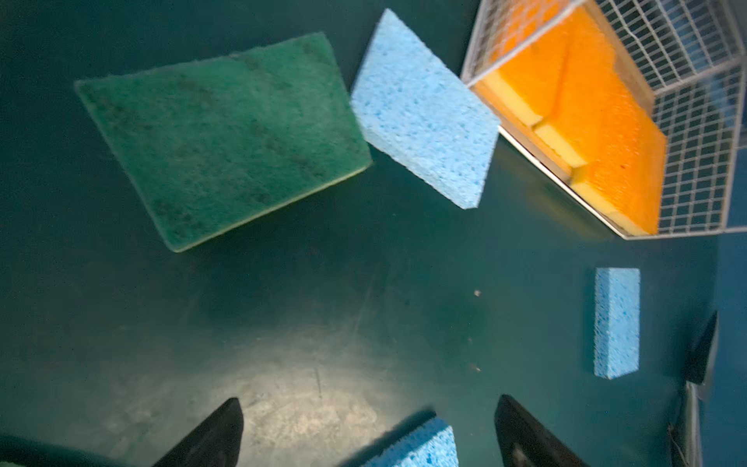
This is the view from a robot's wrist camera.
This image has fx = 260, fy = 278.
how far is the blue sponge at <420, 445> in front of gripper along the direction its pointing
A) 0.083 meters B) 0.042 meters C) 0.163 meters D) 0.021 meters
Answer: B)
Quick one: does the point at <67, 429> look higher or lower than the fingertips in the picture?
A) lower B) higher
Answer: A)
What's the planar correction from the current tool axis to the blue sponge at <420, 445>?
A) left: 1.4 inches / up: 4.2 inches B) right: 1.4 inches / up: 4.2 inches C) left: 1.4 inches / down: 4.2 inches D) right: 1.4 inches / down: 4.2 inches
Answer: D)
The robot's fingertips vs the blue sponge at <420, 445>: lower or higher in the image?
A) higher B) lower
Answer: A)
